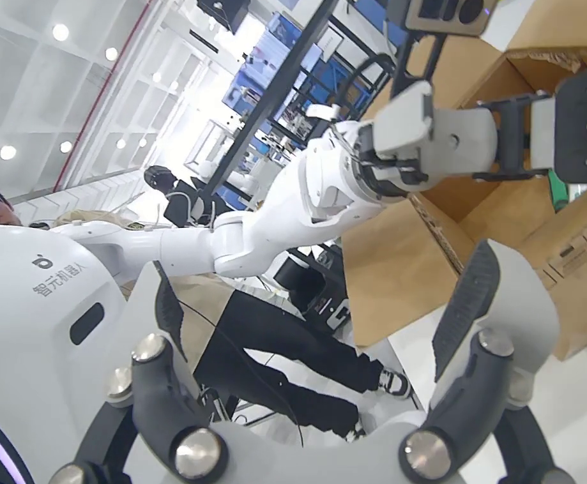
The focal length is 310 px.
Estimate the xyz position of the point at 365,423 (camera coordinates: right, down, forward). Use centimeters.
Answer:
(30.7, 79.2, 133.0)

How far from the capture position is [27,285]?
35.7cm

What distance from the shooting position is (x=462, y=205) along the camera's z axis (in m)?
0.514

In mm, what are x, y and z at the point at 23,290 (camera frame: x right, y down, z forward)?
(-283, 52, 350)

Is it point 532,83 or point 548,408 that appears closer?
point 548,408

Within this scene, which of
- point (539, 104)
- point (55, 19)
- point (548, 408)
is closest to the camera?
point (539, 104)

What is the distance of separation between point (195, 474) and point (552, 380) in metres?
0.382

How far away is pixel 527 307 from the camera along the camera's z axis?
73mm

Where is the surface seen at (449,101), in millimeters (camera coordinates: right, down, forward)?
(239, -213, 440)

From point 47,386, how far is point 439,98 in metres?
0.607

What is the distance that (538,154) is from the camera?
0.166 metres

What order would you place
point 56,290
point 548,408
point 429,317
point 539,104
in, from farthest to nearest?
point 429,317
point 56,290
point 548,408
point 539,104

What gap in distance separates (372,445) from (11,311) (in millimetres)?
403

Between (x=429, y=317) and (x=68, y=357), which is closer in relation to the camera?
(x=68, y=357)

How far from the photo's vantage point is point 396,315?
0.963 ft

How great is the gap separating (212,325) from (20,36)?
491.9 centimetres

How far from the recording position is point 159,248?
1.873 ft

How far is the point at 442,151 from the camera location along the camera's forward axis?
0.653 feet

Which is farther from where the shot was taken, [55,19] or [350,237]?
[55,19]

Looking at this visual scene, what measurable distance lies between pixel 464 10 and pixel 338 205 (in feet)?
0.678

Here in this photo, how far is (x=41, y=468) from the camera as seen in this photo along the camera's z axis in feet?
1.010

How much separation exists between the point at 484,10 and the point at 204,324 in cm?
96.8

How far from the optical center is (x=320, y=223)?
1.228 feet
